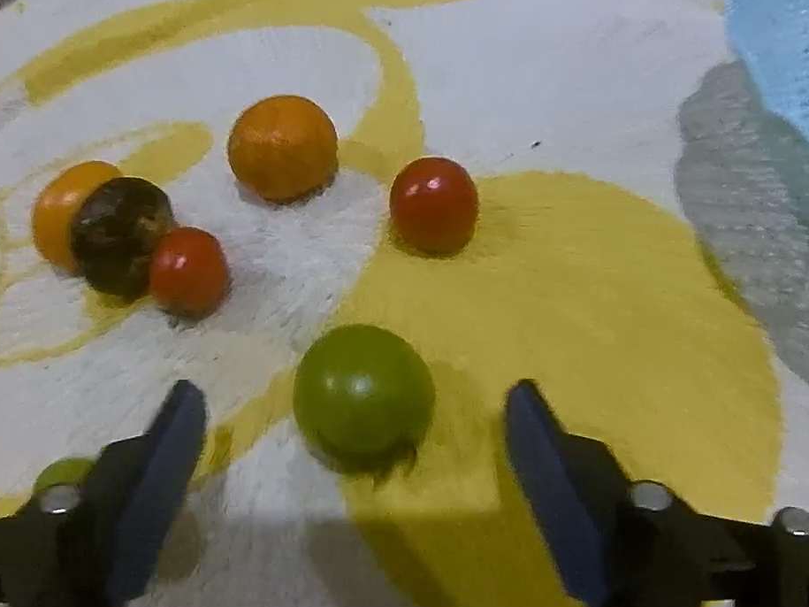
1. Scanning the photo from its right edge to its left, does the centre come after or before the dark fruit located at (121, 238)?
before
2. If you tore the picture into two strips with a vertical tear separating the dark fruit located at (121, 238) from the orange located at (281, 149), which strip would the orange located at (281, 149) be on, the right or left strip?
right
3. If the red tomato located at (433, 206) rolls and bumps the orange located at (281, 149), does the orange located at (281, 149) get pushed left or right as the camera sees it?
left
